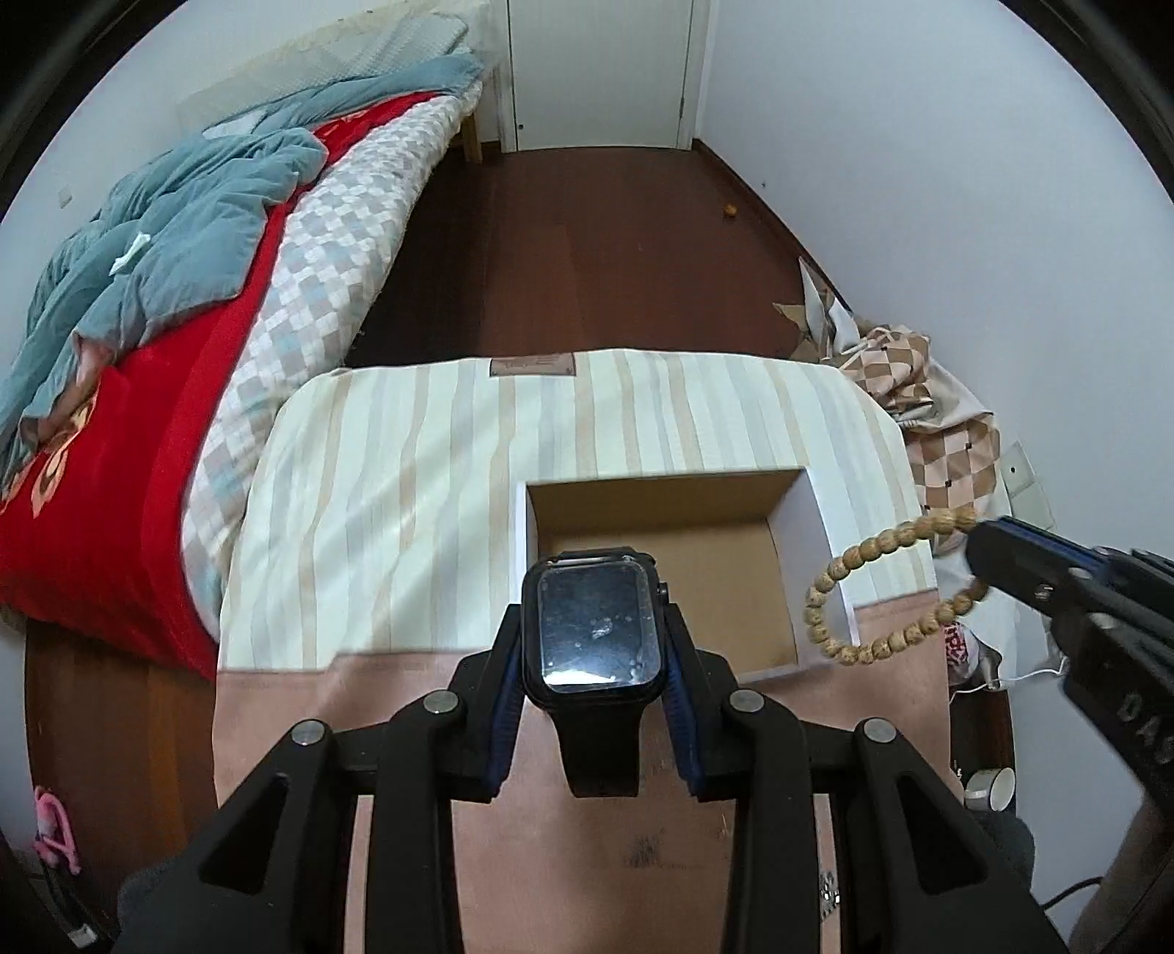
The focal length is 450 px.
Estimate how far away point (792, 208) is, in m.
1.151
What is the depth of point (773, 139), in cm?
109.6
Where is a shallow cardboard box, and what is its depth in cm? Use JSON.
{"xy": [739, 548], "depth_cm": 30.5}
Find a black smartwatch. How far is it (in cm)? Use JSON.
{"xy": [593, 607], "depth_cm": 10.2}
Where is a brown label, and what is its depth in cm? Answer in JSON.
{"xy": [560, 365], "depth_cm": 37.9}
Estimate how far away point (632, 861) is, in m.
0.209
